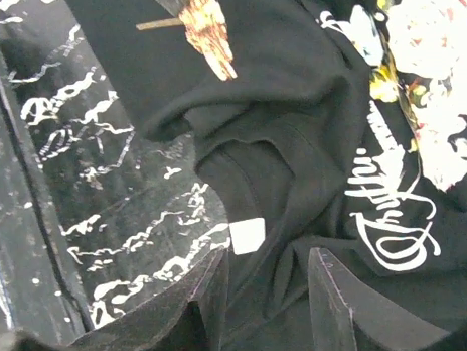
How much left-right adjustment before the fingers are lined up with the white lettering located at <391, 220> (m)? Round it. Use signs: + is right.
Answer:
0.09
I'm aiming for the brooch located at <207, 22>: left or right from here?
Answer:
left
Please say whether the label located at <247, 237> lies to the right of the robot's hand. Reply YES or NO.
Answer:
NO
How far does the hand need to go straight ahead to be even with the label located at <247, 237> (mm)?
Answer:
127
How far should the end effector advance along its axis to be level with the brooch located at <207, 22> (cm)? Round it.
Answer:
3
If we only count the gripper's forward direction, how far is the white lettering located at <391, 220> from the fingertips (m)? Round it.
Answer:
0.11
